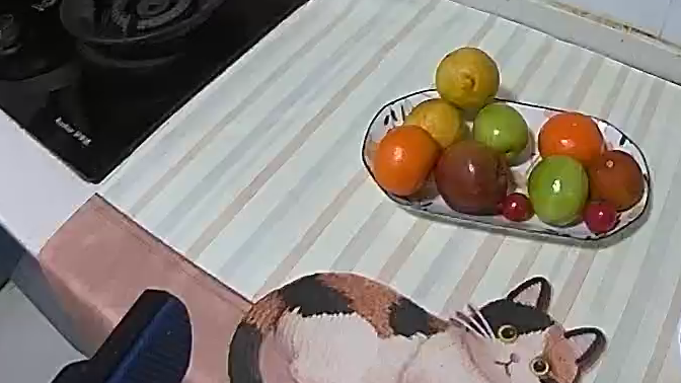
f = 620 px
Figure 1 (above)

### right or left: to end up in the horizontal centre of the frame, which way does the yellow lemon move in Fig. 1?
left

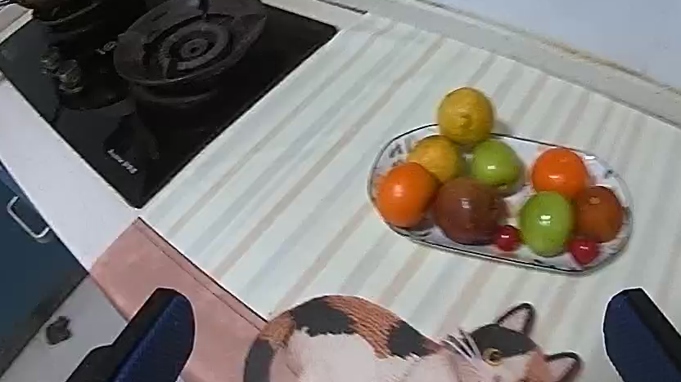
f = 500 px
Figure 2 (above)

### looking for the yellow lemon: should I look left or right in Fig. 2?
right

